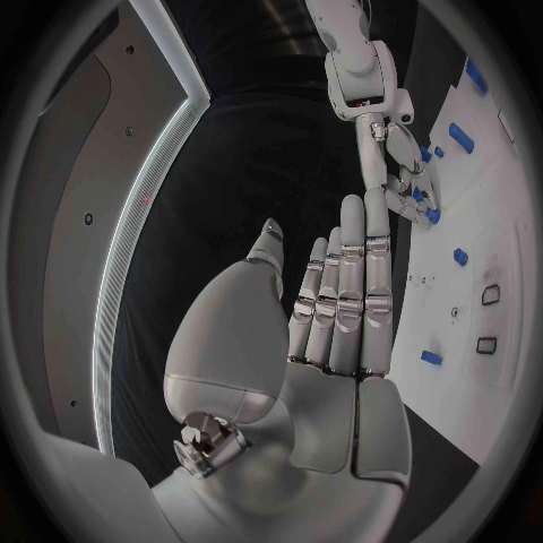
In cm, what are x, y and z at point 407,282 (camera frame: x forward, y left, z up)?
(20.1, -22.4, -1.0)

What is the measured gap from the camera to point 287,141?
69.1 centimetres

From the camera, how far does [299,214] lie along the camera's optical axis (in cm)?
62.7

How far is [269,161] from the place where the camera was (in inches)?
27.49

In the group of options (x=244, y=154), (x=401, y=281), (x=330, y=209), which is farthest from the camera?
(x=244, y=154)

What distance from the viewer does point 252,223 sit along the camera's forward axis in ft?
2.205

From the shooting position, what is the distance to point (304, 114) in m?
0.696

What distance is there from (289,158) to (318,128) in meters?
0.237

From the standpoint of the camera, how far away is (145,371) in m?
0.726

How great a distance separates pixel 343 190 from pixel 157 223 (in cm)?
111.5

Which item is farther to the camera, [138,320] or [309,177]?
[138,320]

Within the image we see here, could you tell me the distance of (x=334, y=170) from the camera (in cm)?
61.5

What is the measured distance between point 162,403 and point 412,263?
3.901ft

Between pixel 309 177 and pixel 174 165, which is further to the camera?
pixel 174 165

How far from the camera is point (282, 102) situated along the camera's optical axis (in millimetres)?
750

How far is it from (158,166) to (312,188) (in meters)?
1.111

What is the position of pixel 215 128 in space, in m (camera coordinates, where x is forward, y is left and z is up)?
(0.860, 0.405, 0.822)

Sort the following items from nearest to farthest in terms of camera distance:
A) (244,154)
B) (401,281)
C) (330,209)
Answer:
(401,281) < (330,209) < (244,154)

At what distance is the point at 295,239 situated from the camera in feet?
2.022

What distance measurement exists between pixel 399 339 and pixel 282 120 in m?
0.967

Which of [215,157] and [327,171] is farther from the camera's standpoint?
[215,157]

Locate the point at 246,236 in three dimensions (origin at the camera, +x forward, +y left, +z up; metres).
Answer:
(0.671, 0.120, 0.132)

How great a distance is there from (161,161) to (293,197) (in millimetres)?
1039
